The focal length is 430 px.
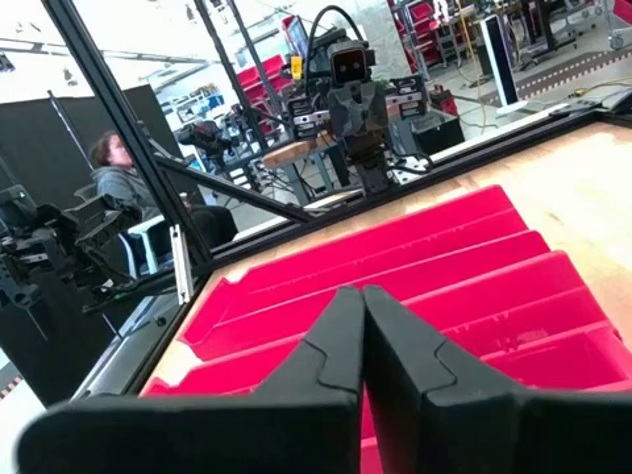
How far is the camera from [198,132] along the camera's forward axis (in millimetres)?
3287

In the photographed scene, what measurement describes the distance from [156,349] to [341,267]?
335mm

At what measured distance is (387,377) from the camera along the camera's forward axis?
78mm

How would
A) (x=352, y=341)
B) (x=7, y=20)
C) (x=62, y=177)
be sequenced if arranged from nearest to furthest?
1. (x=352, y=341)
2. (x=62, y=177)
3. (x=7, y=20)

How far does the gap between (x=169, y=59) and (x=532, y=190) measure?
13.684 ft

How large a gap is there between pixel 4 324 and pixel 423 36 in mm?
4223

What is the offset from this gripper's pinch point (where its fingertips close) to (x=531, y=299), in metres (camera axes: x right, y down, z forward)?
(0.115, 0.019, 0.140)

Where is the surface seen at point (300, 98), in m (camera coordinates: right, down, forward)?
(-0.021, -0.191, 0.584)

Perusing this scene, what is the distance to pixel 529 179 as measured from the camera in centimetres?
54.9

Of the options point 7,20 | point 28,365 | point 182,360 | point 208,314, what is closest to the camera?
point 208,314

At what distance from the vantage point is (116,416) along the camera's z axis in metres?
0.034

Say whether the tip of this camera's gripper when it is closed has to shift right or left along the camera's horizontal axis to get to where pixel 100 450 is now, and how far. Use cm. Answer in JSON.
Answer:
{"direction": "left", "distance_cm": 2.9}

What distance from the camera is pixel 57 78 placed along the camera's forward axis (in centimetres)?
380.0

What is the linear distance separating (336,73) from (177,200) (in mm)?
409

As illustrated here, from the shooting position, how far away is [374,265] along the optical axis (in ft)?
1.296

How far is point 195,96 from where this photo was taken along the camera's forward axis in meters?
4.167

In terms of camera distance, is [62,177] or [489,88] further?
[489,88]

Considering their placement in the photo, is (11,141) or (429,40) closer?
(11,141)

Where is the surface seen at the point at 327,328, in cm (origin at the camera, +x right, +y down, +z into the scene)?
(0.2, 1.7, 8.0)

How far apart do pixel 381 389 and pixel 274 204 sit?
743mm

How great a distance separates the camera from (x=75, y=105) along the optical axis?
3.263m

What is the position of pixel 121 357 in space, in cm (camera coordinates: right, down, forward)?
(-27.7, 17.1, 61.0)

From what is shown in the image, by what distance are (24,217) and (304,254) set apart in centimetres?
62.4

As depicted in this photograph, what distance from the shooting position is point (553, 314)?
0.817 feet

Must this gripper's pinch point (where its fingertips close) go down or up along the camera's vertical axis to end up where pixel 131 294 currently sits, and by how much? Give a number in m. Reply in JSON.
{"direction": "down", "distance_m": 0.103}

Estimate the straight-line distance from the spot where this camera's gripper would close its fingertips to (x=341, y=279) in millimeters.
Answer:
296
